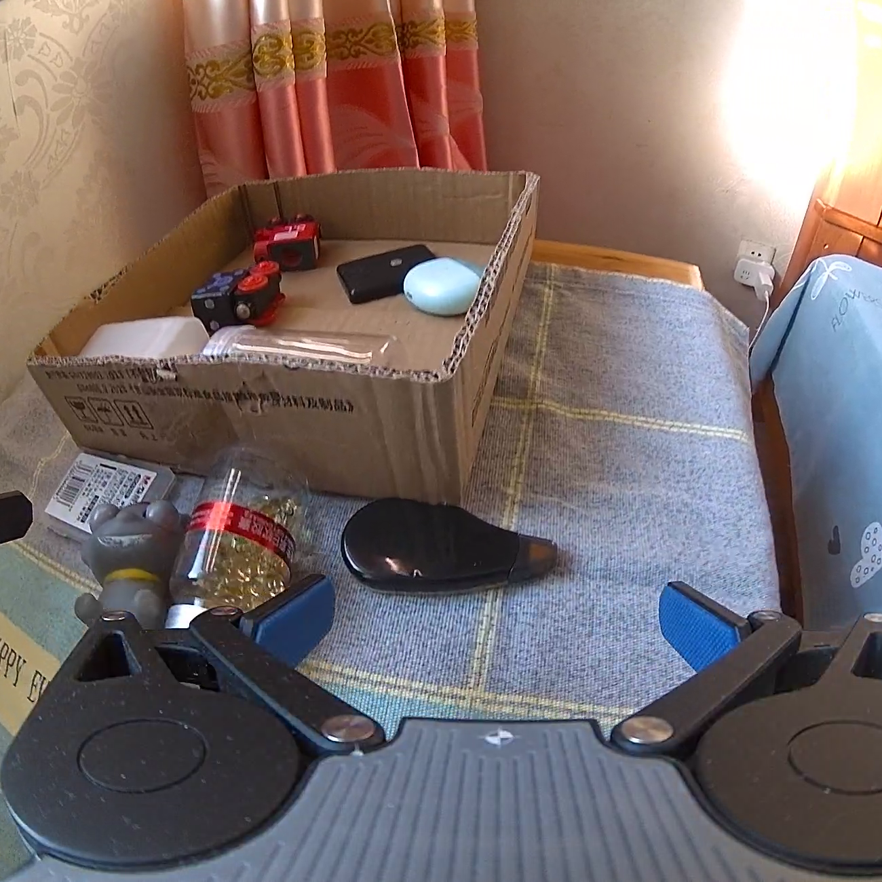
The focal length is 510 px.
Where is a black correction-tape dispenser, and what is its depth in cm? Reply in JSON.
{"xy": [435, 543], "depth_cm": 19.8}
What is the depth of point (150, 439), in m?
0.211
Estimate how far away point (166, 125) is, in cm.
38.0
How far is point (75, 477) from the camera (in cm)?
21.5
